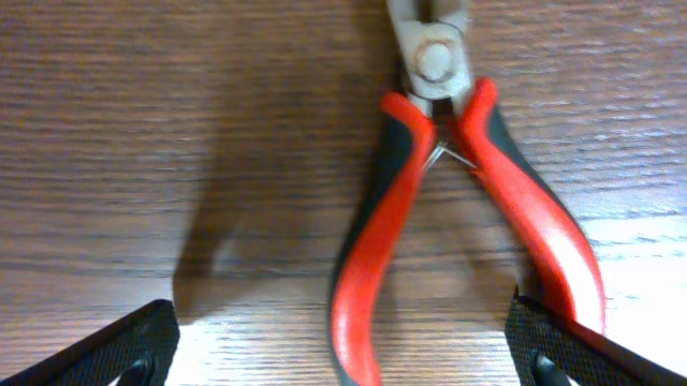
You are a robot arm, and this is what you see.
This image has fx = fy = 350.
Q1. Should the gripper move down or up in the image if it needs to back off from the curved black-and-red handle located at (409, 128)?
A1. down

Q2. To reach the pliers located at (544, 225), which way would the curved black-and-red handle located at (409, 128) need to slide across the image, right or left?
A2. right

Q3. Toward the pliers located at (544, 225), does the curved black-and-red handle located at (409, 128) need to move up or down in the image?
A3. down

